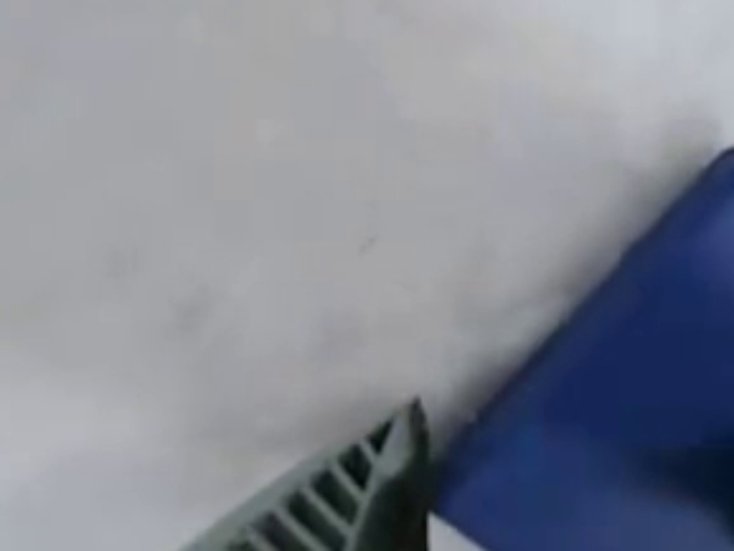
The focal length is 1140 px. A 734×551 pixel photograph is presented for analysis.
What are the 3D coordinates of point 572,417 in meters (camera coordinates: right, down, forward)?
(0.020, 0.014, 0.111)

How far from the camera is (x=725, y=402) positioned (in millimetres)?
110

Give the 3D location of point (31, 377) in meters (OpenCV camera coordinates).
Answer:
(-0.033, 0.010, 0.118)

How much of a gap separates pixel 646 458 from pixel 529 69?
0.040 m

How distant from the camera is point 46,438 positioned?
12.0 cm

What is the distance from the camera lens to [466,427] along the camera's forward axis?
117 millimetres

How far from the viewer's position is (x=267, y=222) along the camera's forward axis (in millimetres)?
111

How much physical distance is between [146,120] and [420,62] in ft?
0.084

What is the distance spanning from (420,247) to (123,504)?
0.041 meters

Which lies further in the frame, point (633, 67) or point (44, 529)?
point (44, 529)

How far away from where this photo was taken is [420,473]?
0.375 feet

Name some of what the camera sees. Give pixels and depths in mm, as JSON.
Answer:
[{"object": "blue triangle", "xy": [638, 422], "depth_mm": 111}, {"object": "white worktop", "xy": [69, 13], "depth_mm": 105}]

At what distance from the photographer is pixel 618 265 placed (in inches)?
4.34

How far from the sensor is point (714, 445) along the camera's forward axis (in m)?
0.111

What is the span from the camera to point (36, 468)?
0.122 metres
